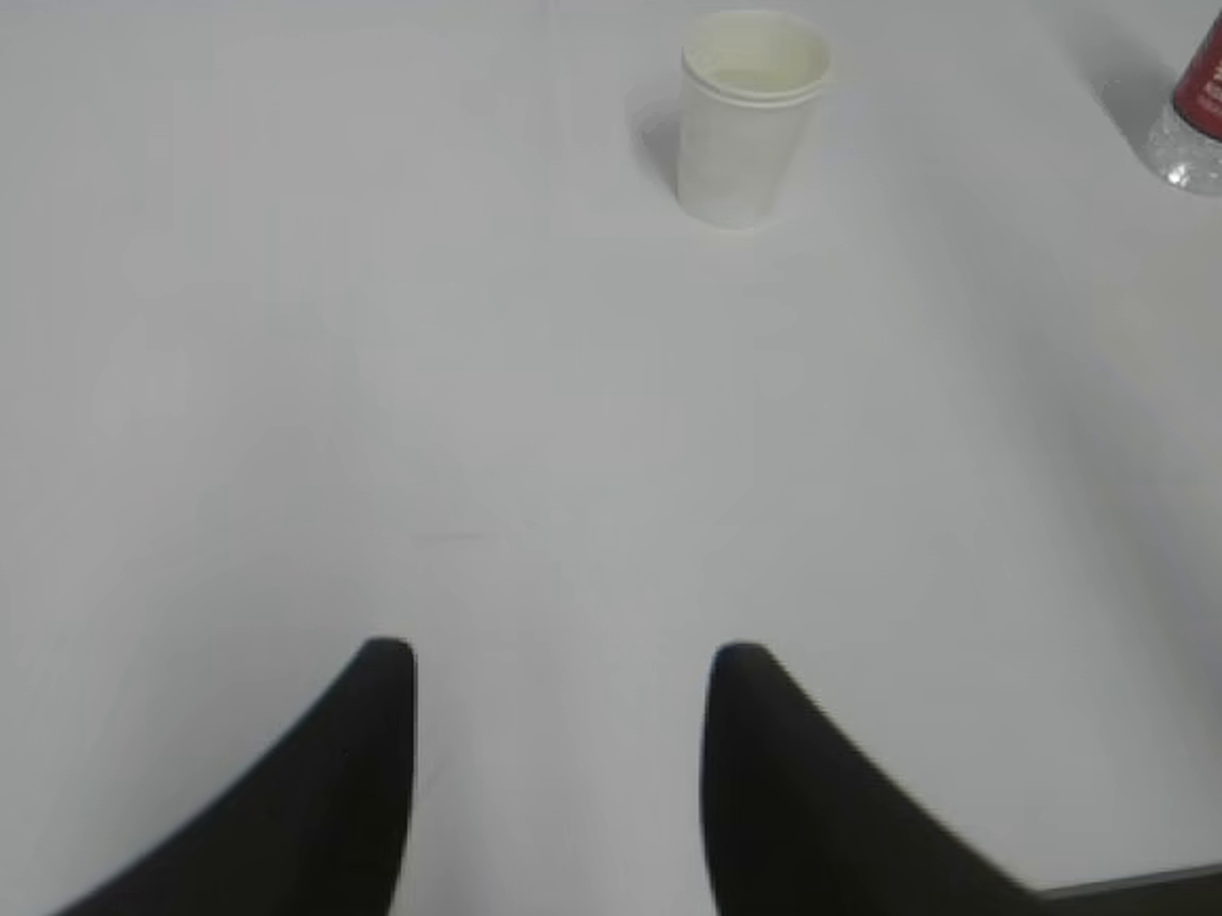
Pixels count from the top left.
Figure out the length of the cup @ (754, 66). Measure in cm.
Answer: 10.5 centimetres
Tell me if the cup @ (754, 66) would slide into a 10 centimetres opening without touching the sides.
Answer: yes
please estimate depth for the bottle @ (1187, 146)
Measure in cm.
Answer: 55.8 centimetres
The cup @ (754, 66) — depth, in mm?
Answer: 529 millimetres
